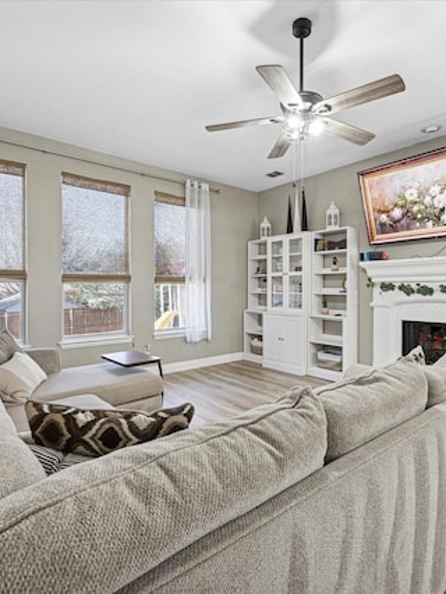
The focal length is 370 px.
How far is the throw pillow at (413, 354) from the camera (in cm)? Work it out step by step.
Edge pixels: (399, 358), (425, 358)
Actual size ≈ 14.3 cm
Size in pixels = 425 - 399 = 26 px
Distance = focal length × actual size / size in pixels = 370 × 14.3 / 26 = 203.5 cm
